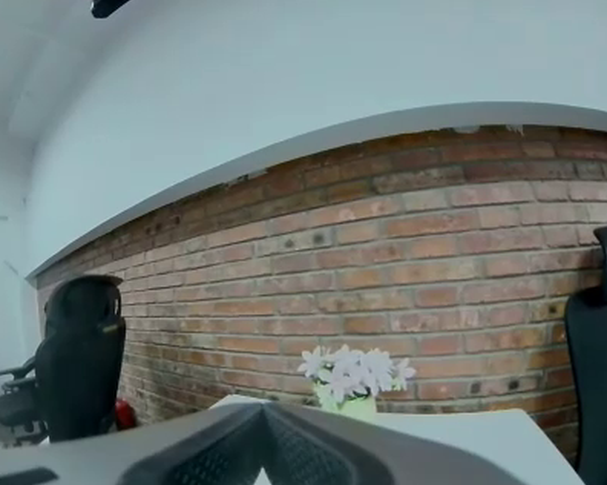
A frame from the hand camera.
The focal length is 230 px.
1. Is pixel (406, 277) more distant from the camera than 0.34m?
Yes.
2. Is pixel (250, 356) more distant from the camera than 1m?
No.
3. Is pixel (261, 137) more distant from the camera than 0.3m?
Yes.
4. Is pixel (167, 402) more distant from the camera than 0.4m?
Yes.
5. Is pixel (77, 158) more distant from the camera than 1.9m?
No.
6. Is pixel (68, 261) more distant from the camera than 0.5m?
Yes.
